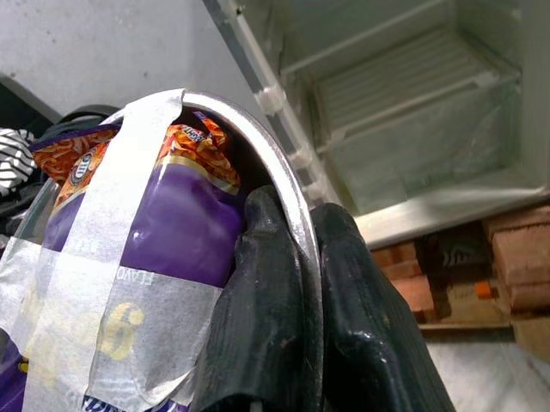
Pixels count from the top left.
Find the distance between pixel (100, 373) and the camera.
~0.088 meters

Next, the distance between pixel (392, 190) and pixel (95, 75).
~0.897 meters

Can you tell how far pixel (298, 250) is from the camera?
~0.074 meters

